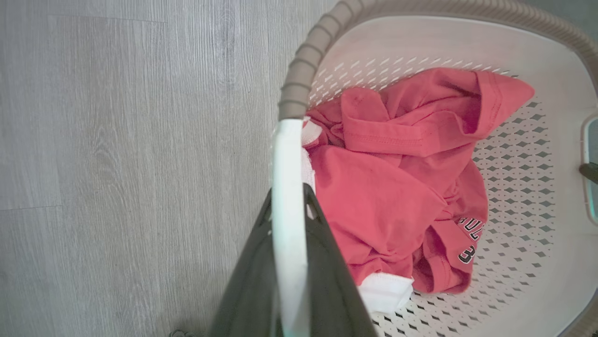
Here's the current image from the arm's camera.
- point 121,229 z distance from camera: 390 mm
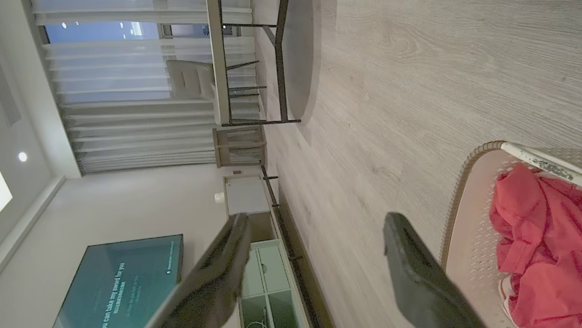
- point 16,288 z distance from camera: 2722 mm
